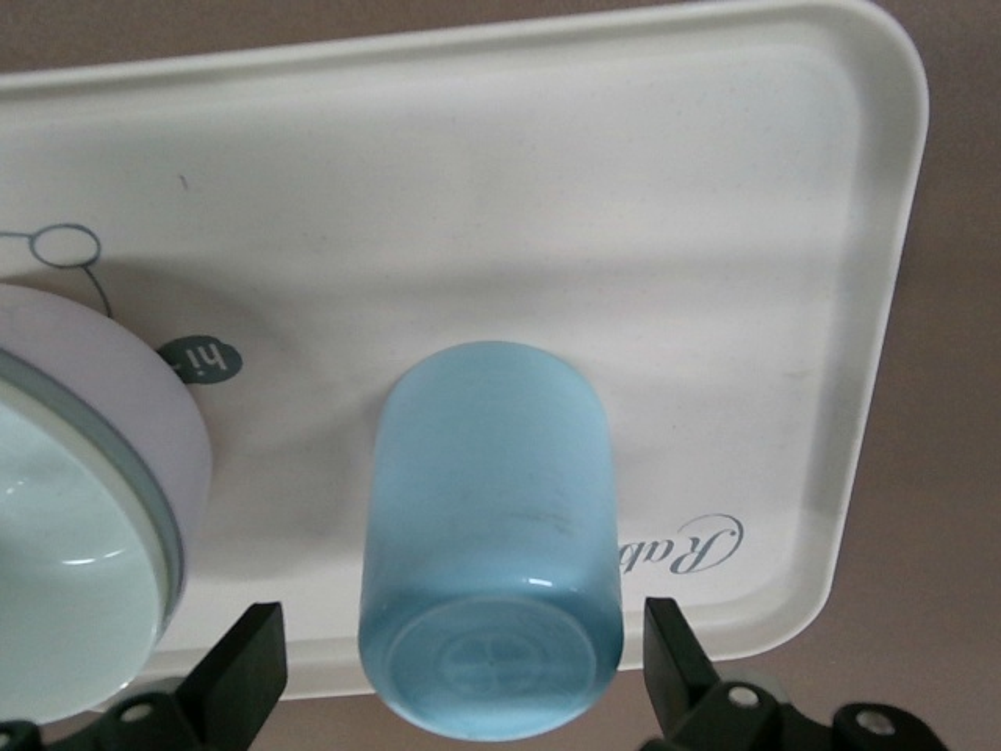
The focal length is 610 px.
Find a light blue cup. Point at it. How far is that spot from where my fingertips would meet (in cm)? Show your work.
Where the fingertips would meet: pixel (467, 611), depth ≈ 16.4 cm
Light blue cup: pixel (491, 629), depth ≈ 11.8 cm
Forward = object depth − fingertip depth = 11.8 − 16.4 = -4.6 cm
Right of the fingertips ≈ 0.8 cm
Down from the fingertips ≈ -1.4 cm
Distance = √(forward² + right² + down²) = √((-4.6)² + 0.8² + (-1.4)²) = 4.9 cm
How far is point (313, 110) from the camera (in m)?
0.150
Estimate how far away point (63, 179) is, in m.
0.156
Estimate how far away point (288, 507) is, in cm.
20.5
